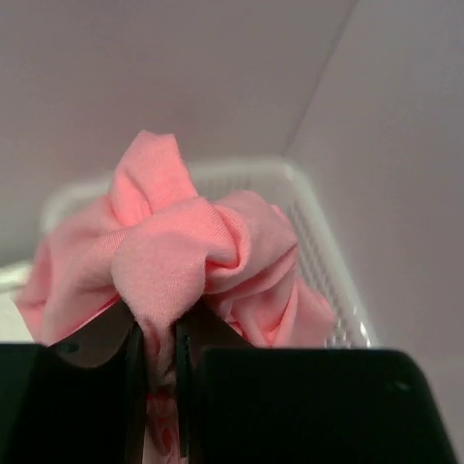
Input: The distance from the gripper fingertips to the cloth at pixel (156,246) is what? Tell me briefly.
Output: From the end effector fingertips to the cloth at pixel (156,246) it is 4.9cm.
